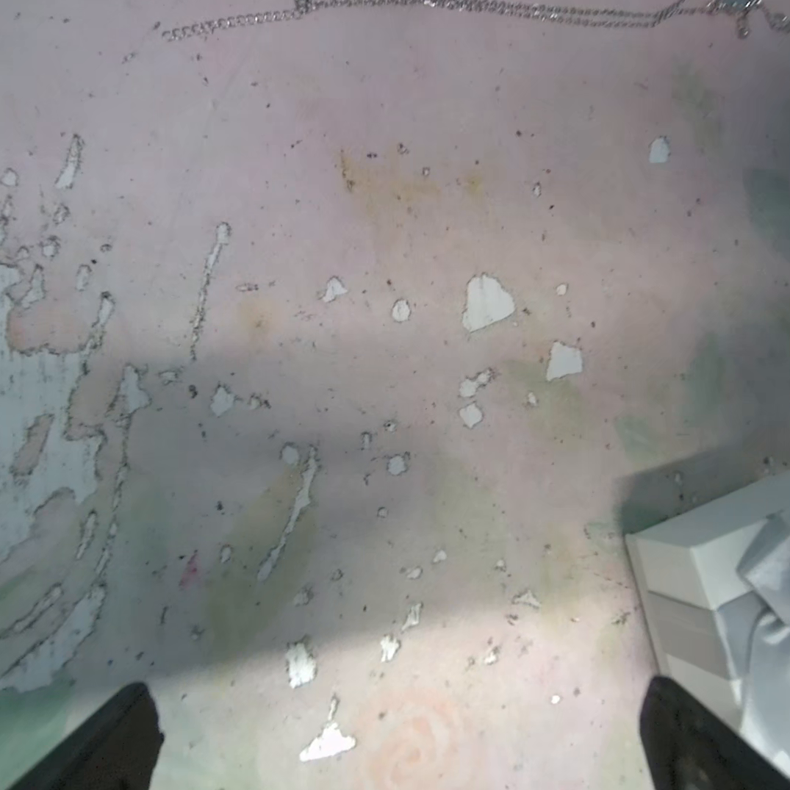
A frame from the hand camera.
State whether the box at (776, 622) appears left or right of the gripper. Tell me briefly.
The box at (776, 622)? right.
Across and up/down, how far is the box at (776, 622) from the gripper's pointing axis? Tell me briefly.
You'd move 0.113 meters right and 0.032 meters down.
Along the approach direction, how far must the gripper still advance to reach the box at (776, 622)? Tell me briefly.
About 0.042 meters.
